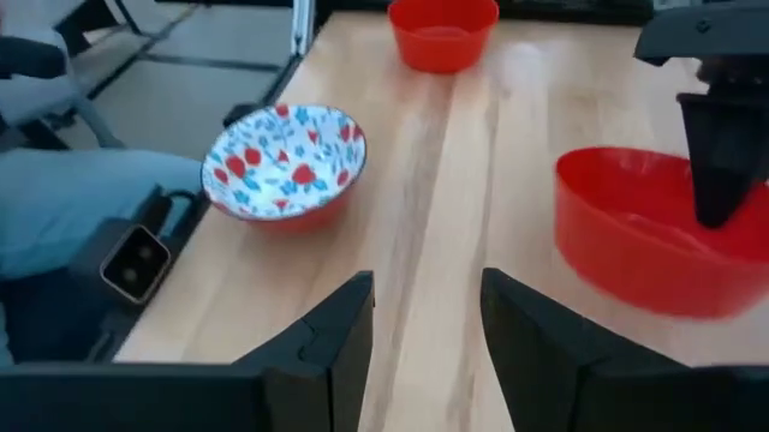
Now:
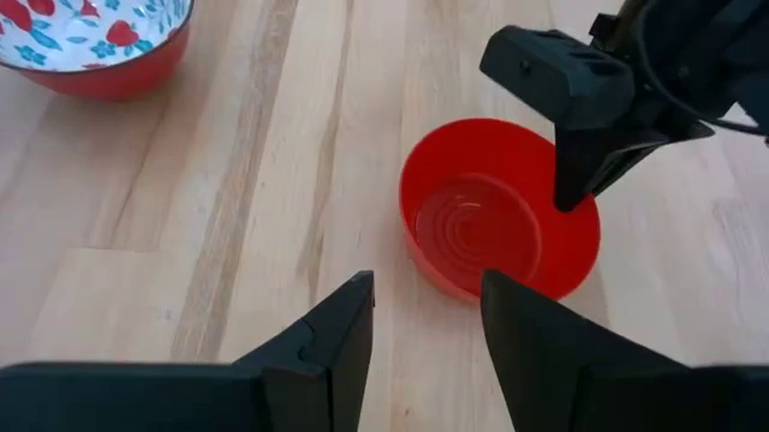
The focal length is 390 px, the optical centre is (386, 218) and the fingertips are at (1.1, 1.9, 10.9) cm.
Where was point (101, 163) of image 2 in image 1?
[280, 284]
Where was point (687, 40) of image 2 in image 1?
out of view
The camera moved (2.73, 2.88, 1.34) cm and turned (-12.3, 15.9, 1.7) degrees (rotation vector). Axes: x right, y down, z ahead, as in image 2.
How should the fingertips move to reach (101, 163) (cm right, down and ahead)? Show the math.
Same point in image 1: (280, 284)
Lens distortion: too large to triangulate
Depth by eye: about 23.8 cm
Right of the camera: about -17.6 cm
Down from the camera: about -3.4 cm
From the fingertips = (right, down, depth) - fingertips = (-17.6, -3.4, 23.8) - (1.1, 1.9, 10.9) = (-18.7, -5.3, 12.9) cm
Between the fingers? no
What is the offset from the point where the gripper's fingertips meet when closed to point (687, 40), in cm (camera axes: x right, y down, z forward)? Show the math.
Same point in image 1: out of view, so can't triangulate
Depth by eye: about 15.5 cm
Right of the camera: about 12.1 cm
Down from the camera: about -7.2 cm
From the fingertips = (right, down, depth) - fingertips = (12.1, -7.2, 15.5) - (1.1, 1.9, 10.9) = (11.0, -9.1, 4.6) cm
Between the fingers? no
